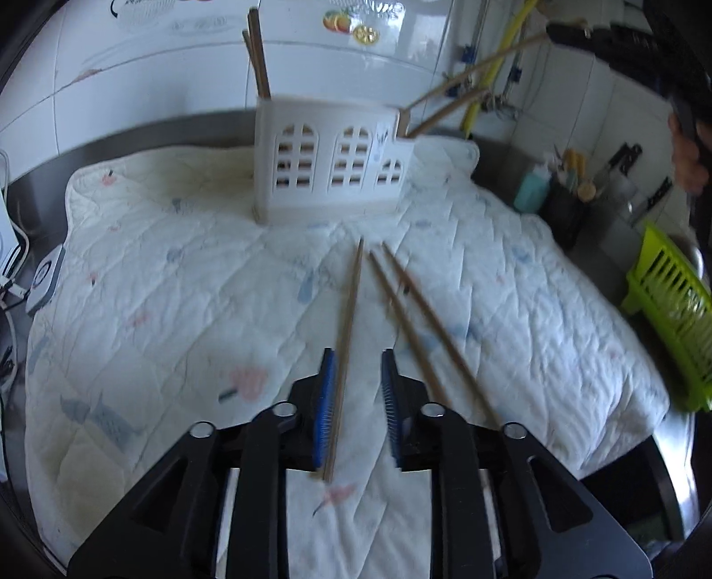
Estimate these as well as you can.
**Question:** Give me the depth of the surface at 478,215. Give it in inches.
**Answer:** Somewhere near 16.9 in.

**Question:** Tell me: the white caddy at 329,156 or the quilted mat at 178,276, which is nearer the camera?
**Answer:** Looks like the quilted mat.

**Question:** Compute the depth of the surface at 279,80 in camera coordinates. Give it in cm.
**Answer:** Maybe 30.8 cm.

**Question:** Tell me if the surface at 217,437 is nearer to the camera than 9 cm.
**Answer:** yes

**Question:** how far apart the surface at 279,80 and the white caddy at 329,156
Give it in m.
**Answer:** Around 0.194 m.

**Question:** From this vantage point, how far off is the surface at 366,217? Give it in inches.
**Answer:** 13.5 in or so.

